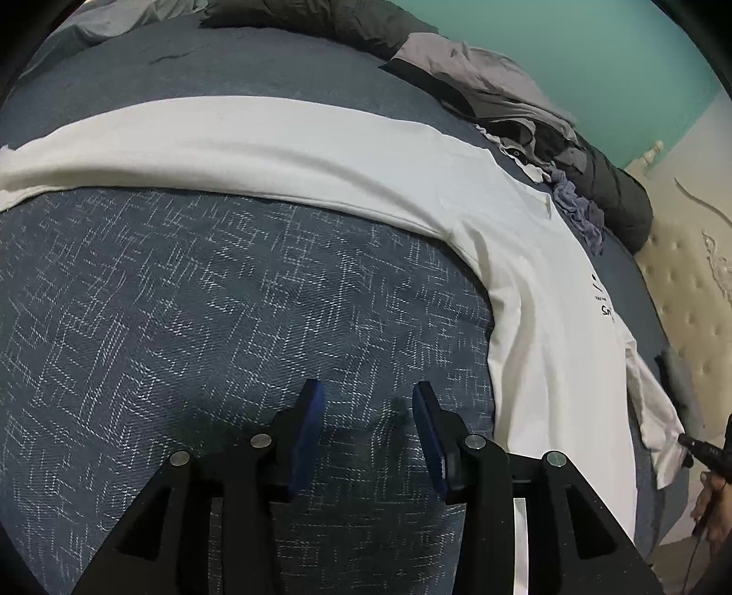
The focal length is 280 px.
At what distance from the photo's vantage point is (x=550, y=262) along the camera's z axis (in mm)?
297

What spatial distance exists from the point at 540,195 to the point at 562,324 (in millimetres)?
330

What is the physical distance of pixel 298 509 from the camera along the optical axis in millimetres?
96

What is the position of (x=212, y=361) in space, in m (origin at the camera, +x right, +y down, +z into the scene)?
(-0.067, 0.021, 0.108)

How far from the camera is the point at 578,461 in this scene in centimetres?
17.2

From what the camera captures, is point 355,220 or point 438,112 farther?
point 438,112

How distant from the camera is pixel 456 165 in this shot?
28.1 cm

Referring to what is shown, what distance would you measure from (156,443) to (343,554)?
92 mm

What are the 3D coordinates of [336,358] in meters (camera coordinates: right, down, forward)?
(-0.015, 0.022, 0.135)

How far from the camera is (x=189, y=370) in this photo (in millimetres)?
101

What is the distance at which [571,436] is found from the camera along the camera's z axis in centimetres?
17.9

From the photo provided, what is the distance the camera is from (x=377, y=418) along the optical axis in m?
0.13

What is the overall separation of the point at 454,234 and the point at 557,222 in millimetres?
372

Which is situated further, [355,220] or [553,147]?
[553,147]

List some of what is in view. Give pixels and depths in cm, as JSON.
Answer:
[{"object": "bedspread", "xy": [182, 298], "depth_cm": 11.1}]

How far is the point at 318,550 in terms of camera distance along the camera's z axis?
88mm

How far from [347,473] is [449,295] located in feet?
0.42

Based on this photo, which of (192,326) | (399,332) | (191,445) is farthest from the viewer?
(399,332)
